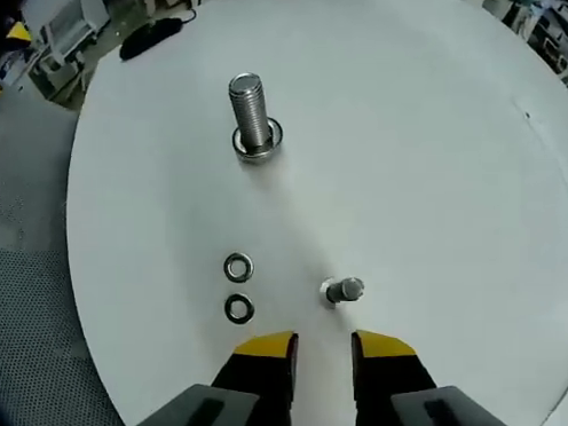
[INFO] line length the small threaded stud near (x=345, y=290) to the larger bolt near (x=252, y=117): 108 mm
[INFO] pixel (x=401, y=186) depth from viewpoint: 163 mm
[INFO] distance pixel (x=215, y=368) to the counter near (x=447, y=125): 278 mm
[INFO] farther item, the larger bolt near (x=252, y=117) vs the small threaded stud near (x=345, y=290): The larger bolt
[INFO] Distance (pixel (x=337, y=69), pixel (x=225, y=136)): 133 mm
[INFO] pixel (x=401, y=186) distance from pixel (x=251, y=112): 116 mm
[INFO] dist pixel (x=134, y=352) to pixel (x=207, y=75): 265 mm
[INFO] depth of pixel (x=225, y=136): 188 mm
